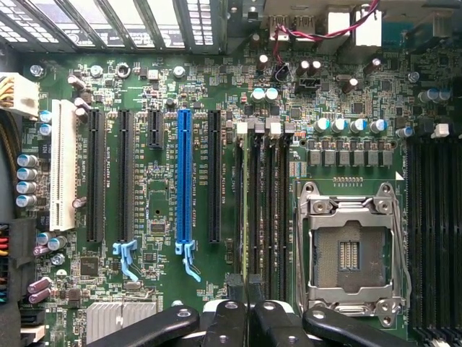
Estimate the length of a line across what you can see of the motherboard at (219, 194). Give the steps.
Actual size ≈ 28.2 cm
Endpoints: (17, 199), (418, 191)
Apparent size = sqrt((418 - 17)^2 + (199 - 191)^2) = 401 px
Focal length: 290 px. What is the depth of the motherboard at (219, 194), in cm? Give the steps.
Depth = focal length * actual size / apparent size = 290 * 28.2 / 401 = 20.4 cm
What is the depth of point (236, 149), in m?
0.202
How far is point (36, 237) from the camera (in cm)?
19.3
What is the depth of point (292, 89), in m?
0.207
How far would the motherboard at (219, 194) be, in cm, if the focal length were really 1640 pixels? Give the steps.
Depth = focal length * actual size / apparent size = 1640 * 28.2 / 401 = 115.3 cm
